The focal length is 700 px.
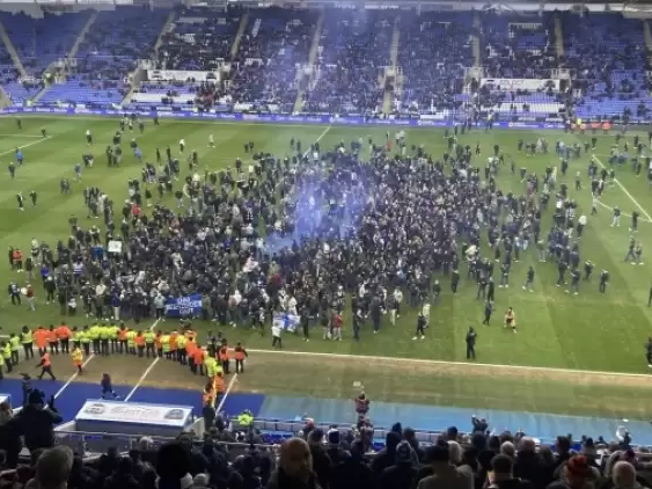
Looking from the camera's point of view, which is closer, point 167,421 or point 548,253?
point 167,421

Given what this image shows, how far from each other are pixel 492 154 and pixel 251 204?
64.4ft

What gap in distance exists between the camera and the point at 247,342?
22.8 meters

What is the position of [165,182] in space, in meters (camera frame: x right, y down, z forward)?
(-8.40, -3.24, 37.29)

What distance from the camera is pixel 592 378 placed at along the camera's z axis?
20113 millimetres

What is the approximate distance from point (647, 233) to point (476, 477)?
27.9 m

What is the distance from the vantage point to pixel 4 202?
37160mm

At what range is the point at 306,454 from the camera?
5.00 meters

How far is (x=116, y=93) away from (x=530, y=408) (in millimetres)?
57206

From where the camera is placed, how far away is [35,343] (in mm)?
22631

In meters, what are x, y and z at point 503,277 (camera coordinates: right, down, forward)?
(6.76, 1.26, 26.53)

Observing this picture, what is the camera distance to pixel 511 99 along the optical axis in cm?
6118

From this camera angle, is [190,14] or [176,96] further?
[190,14]

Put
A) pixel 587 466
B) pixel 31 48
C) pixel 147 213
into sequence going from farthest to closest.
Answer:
pixel 31 48 → pixel 147 213 → pixel 587 466

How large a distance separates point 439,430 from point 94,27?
236 ft

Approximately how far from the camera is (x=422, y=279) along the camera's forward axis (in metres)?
24.6

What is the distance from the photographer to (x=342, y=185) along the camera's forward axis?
34819 mm

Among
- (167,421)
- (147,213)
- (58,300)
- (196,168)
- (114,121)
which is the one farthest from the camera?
(114,121)

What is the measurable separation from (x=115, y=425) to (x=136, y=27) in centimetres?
6847

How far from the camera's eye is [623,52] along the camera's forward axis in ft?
213

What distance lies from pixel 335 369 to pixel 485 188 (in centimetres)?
1639

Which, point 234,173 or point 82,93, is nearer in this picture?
point 234,173

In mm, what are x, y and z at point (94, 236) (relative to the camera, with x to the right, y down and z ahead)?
(-9219, -300, 28598)
